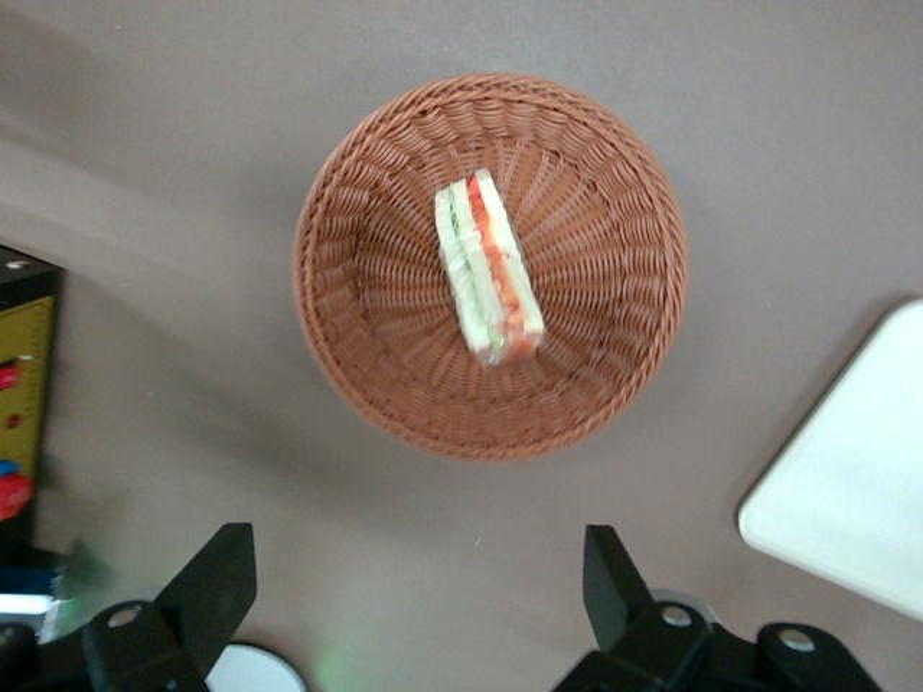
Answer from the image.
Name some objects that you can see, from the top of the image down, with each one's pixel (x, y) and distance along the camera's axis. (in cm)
1. brown wicker basket: [597, 219]; 44.0 cm
2. black and yellow box: [29, 286]; 46.0 cm
3. wrapped sandwich: [501, 320]; 34.9 cm
4. white rectangular board: [842, 502]; 52.0 cm

